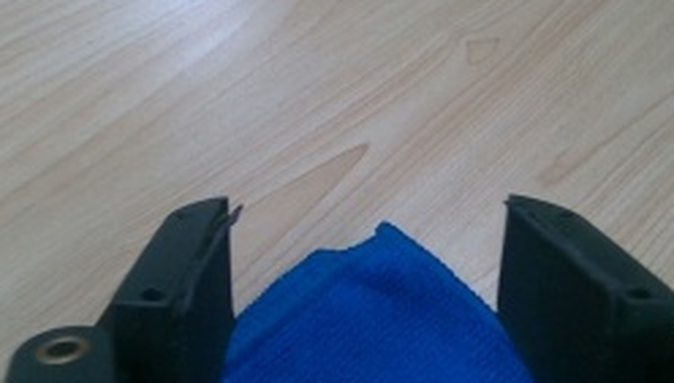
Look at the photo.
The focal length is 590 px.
The surface at (85, 107) is at a depth of 21.3 centimetres.
The image puts the surface at (354, 381) at a depth of 15.7 centimetres.
Of the surface at (596, 66) and the surface at (457, 302), the one sitting further away is the surface at (596, 66).
Looking at the surface at (158, 164) and the surface at (341, 294), the one further back is the surface at (158, 164).
Along the camera's viewing axis, the surface at (471, 66) is 24.4 centimetres out.
